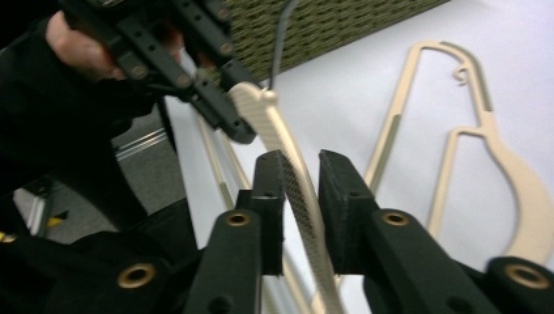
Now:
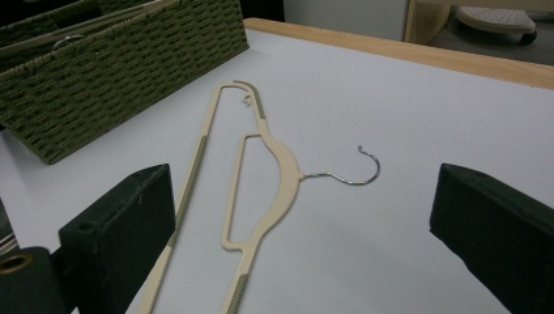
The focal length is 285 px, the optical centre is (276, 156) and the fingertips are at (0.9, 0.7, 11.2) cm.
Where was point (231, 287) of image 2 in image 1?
out of view
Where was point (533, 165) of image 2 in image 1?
out of view
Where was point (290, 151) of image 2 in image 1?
[535, 175]
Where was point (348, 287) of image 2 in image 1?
out of view
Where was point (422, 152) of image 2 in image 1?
out of view
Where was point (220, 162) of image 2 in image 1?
[417, 159]
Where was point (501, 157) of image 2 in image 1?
out of view
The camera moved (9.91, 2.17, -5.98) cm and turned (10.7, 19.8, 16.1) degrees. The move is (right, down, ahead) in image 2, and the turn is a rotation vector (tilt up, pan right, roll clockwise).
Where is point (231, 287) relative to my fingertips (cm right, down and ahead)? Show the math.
In image 1: out of view, so can't triangulate
Depth ≈ 21.8 cm
Right of the camera = (x - centre x) * depth / focal length = (231 - 276) * 21.8 / 285 = -3.4 cm
Down from the camera = (y - centre y) * depth / focal length = (287 - 156) * 21.8 / 285 = 10.0 cm
Offset = (right, down, depth) - fingertips = (-3.4, 10.0, 21.8) - (0.9, 0.7, 11.2) = (-4.3, 9.3, 10.6) cm
Is that point where the fingertips would close? no
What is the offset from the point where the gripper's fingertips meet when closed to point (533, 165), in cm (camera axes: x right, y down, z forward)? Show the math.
In image 1: out of view, so can't triangulate
Depth ≈ 25.3 cm
Right of the camera ≈ 23.1 cm
Down from the camera ≈ 0.8 cm
Offset = (right, down, depth) - fingertips = (23.1, 0.8, 25.3) - (0.9, 0.7, 11.2) = (22.2, 0.1, 14.1) cm
Is that point where the fingertips would close? no
